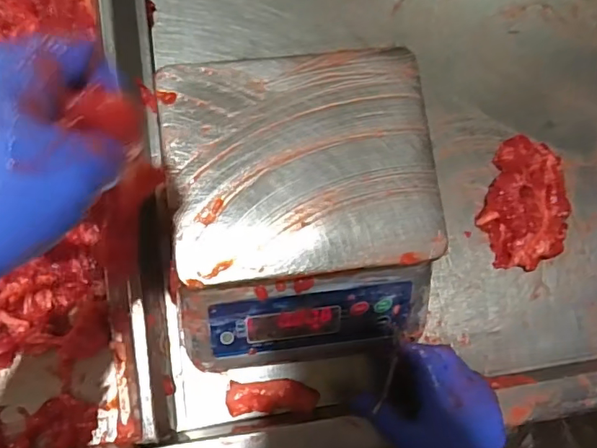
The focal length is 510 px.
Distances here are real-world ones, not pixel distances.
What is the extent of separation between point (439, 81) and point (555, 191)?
17.2 centimetres

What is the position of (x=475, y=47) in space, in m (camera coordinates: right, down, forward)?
(0.198, -0.197, 0.620)

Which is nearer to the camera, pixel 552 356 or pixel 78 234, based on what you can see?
pixel 78 234

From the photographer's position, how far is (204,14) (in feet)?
1.937

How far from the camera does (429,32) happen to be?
0.617 meters

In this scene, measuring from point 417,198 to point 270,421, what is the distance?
0.842ft

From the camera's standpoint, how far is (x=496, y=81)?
0.610m

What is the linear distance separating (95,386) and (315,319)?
0.736ft

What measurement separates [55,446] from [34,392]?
5.7 centimetres

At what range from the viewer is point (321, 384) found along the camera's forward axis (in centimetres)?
55.1

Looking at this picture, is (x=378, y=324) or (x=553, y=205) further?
(x=553, y=205)

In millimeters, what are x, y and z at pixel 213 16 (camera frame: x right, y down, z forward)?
(-98, -231, 593)

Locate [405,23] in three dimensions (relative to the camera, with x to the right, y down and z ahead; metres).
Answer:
(0.119, -0.225, 0.618)

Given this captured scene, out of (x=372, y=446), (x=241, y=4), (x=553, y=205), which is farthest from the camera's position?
(x=241, y=4)

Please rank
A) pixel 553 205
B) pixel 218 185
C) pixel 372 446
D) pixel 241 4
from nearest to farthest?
pixel 218 185, pixel 372 446, pixel 553 205, pixel 241 4

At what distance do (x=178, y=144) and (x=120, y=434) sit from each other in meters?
0.279

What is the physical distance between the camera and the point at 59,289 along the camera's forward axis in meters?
0.477

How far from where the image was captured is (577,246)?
0.575 meters

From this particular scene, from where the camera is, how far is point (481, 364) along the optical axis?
1.740 feet

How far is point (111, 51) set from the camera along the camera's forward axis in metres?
0.482

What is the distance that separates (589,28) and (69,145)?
0.646 metres

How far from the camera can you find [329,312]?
0.458 metres

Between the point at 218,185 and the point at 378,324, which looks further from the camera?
the point at 378,324
